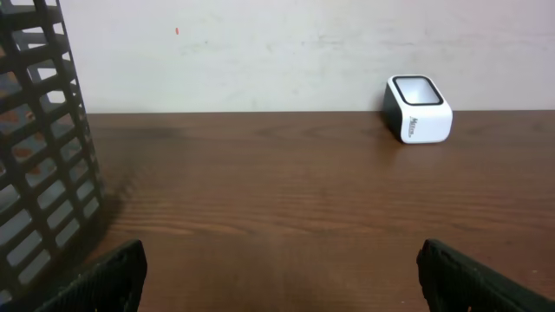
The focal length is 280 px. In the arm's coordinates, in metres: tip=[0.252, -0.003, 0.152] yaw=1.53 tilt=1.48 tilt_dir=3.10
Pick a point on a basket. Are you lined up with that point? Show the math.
Basket: pixel (43, 165)
Spot straight below the gripper: below the image
Error right in the image ≈ -0.189 m
Error up in the image ≈ 0.122 m
Image right, in the arm's axes = (cos(yaw), sin(yaw)) = (cos(1.53), sin(1.53)) = (0.041, 0.999)
Image up, in the arm's axes = (-sin(yaw), cos(yaw)) = (-0.999, 0.041)
Move = error right * image right + error up * image up = -0.189 * (0.041, 0.999) + 0.122 * (-0.999, 0.041) = (-0.130, -0.184) m
Goal = tip + move = (0.252, -0.003) + (-0.130, -0.184) = (0.122, -0.187) m
Distance to move = sqrt((-0.130)^2 + (-0.184)^2) = 0.225 m
Lined up (within 0.02 m)? 0.225 >= 0.02, so no
